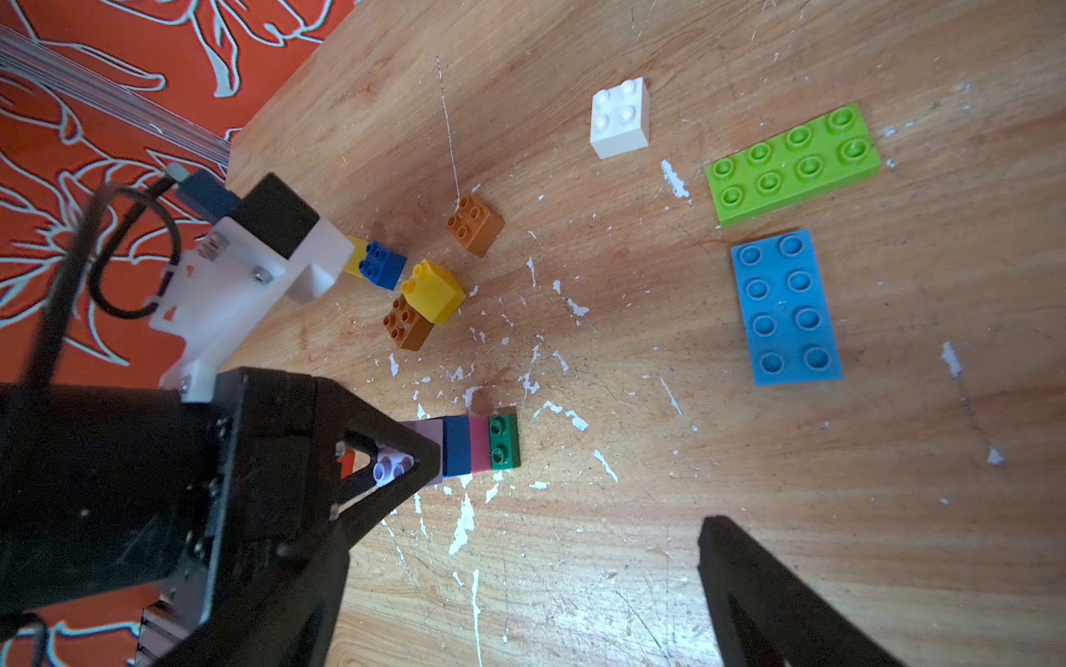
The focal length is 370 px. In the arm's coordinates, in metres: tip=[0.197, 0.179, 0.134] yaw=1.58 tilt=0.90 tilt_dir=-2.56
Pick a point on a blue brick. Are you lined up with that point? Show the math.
Blue brick: at (794, 353)
Going straight down, the gripper lands at: (657, 484)
Offset right in the picture ≈ 0.067 m
Offset up in the picture ≈ 0.056 m
Picture right, in the arm's axes = (cos(yaw), sin(yaw)) = (cos(1.58), sin(1.58)) = (-0.009, 1.000)
Picture up, in the arm's axes = (-sin(yaw), cos(yaw)) = (-1.000, -0.009)
Move = offset right × picture right + offset up × picture up = 0.067 × (-0.009, 1.000) + 0.056 × (-1.000, -0.009) = (-0.057, 0.066) m
Target = tip + move = (0.197, 0.179) + (-0.057, 0.066) = (0.140, 0.245) m
Distance to move = √((-0.057)² + 0.066²) = 0.087 m
Lined up (within 0.02 m)? 0.087 ≥ 0.02, so no
